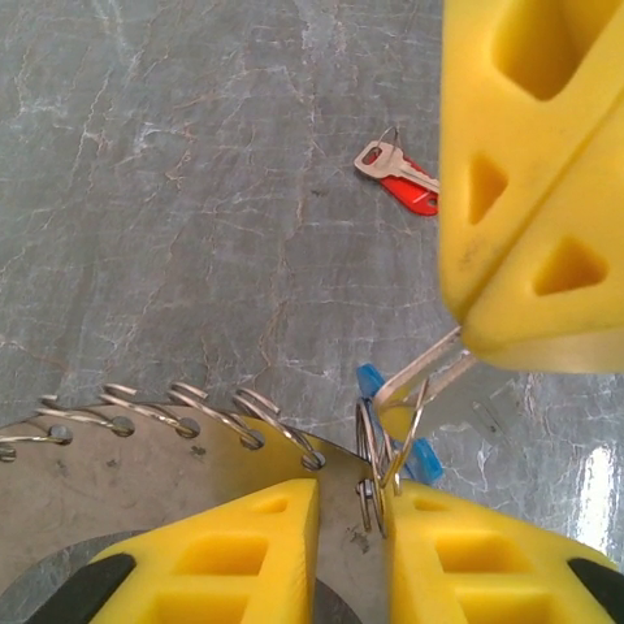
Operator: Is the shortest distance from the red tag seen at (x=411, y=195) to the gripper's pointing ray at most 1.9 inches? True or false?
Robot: True
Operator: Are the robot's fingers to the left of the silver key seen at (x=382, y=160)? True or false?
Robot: True
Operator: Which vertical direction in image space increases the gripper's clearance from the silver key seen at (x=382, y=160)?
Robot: Down
